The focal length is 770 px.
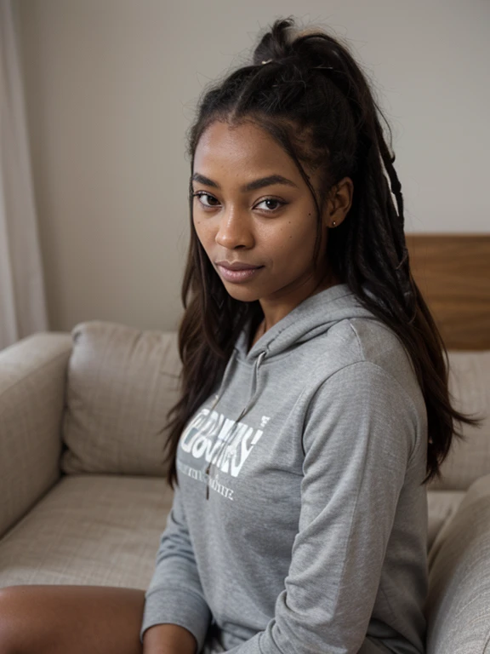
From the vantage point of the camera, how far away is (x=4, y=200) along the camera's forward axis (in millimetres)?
2262

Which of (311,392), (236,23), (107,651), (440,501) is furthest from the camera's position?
(236,23)

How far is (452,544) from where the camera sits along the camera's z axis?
119 cm

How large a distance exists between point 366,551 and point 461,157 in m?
1.69

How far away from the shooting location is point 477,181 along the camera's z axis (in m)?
2.29

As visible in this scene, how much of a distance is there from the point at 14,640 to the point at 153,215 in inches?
63.9

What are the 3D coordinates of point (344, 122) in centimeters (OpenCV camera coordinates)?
(12, -25, 96)

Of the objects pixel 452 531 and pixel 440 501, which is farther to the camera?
pixel 440 501

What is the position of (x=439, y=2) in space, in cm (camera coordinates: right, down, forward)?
(55, -92, 219)

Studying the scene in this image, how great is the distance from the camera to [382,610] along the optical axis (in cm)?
98

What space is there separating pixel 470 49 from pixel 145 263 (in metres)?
1.17

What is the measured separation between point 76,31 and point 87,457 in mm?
1314

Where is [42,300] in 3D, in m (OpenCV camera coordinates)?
(-0.64, -0.08, 2.43)

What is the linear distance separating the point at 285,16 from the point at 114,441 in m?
1.32

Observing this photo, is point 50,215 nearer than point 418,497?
No

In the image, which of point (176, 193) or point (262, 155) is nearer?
point (262, 155)

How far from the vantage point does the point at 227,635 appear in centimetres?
108

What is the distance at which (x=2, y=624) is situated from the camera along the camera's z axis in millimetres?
1061

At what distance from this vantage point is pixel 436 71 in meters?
2.23

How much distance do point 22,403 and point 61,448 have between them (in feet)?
0.86

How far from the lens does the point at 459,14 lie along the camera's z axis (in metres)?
2.19

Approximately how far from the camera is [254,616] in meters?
1.02

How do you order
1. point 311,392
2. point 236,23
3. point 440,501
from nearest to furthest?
point 311,392 → point 440,501 → point 236,23
